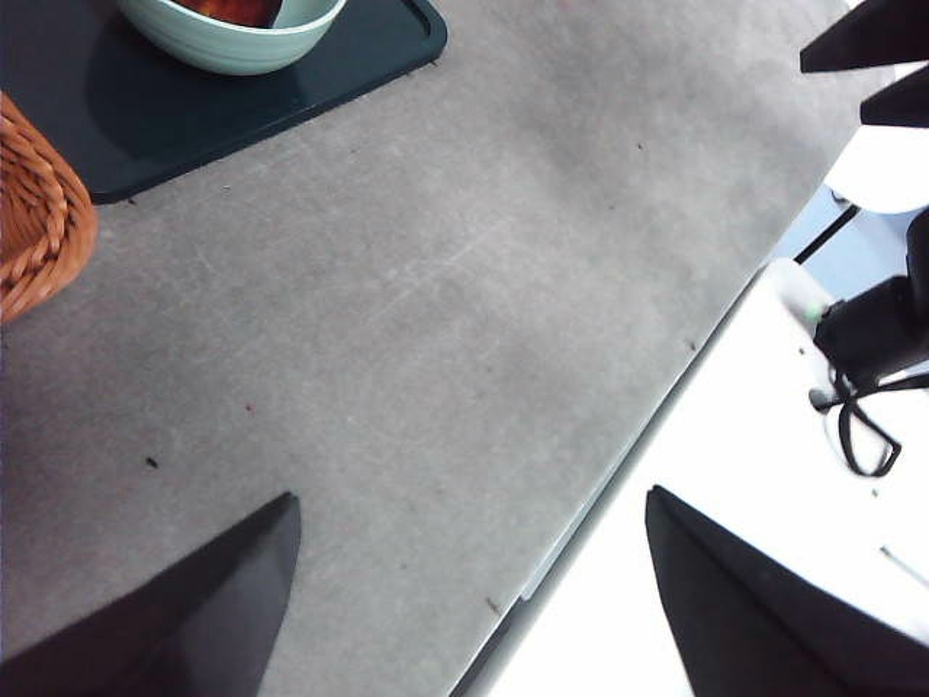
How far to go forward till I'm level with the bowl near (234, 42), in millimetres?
In the gripper's forward direction, the gap from the tips to the bowl near (234, 42) measures 227 mm.
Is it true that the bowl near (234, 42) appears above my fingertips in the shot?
Yes.
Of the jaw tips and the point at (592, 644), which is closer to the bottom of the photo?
The point at (592, 644) is nearer the bottom of the photo than the jaw tips.
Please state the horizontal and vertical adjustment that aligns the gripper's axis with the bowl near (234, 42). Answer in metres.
Aligning the claw with the bowl near (234, 42) in the gripper's own frame takes 0.111 m left and 0.096 m up.
